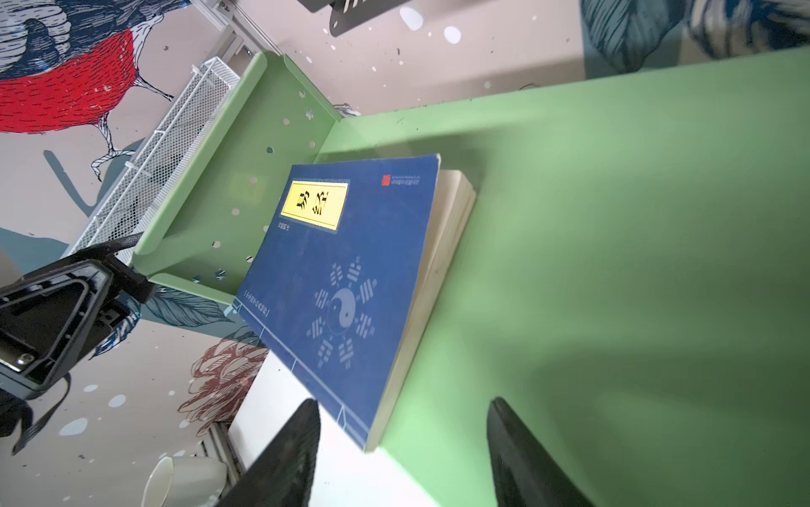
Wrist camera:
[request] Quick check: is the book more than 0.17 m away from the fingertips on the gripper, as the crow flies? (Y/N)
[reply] N
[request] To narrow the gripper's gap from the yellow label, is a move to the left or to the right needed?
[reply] left
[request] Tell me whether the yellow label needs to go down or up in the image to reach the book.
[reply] down
